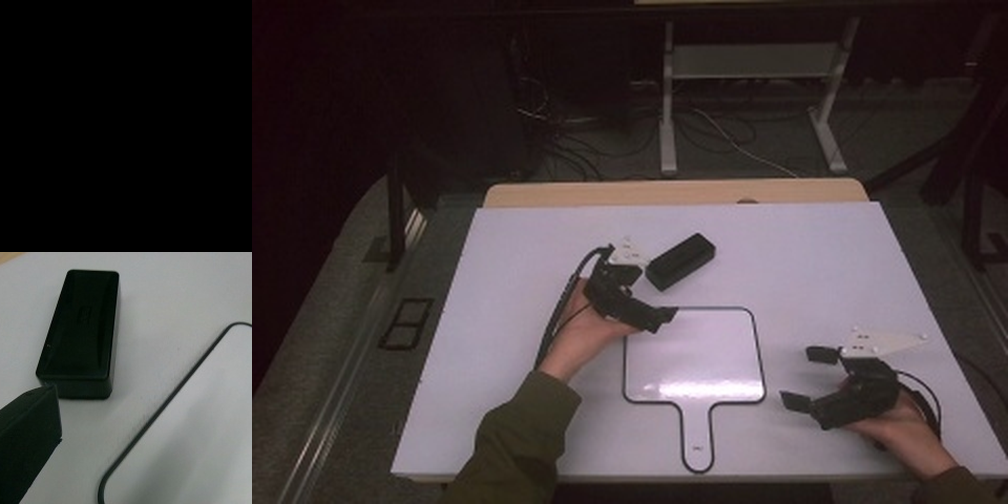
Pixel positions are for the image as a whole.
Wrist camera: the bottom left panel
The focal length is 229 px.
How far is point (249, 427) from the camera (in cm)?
16.5
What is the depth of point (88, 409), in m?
0.170
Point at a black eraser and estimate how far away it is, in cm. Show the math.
Pixel: (80, 332)
Edge pixels: (49, 331), (115, 337)
Size in the image = √((115 − 49)² + (337 − 331)²) = 66 px
Physical size ≈ 5.0 cm
Distance from the camera = focal length × physical size ÷ size in the image = 229 × 5.0 ÷ 66 = 17.3 cm
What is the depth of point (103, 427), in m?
0.163
